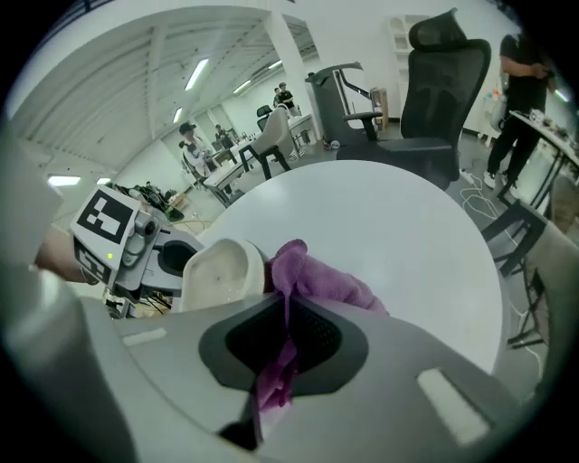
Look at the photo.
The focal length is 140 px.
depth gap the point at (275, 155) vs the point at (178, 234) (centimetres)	58.3
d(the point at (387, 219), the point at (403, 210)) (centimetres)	2.9
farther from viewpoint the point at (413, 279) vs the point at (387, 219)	point at (387, 219)
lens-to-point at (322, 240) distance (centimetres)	18.5
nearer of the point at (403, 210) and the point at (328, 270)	point at (328, 270)
